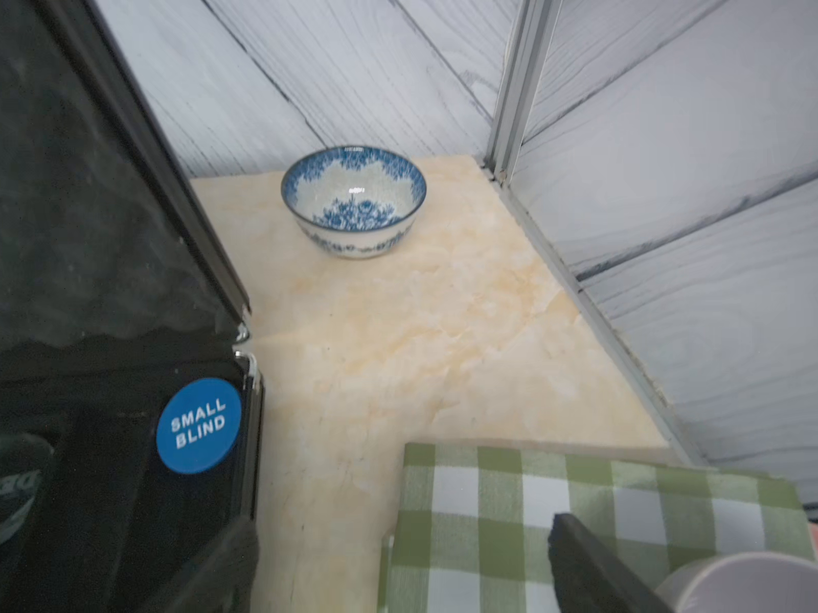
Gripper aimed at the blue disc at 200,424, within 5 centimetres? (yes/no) no
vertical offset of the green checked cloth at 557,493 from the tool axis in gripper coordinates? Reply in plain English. The gripper's vertical error to the green checked cloth at 557,493, expressed in its own frame, is 7.2 centimetres down.
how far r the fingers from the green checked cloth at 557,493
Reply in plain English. Distance from the fingertips to the green checked cloth at 557,493: 12.8 centimetres.
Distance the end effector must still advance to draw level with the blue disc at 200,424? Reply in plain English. Counting only the direction the gripper points, the blue disc at 200,424 is ahead of the jaw tips by 7.9 centimetres.
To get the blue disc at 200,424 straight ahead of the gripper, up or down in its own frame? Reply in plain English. In the gripper's frame, pointing straight at the blue disc at 200,424 requires the gripper to move down.
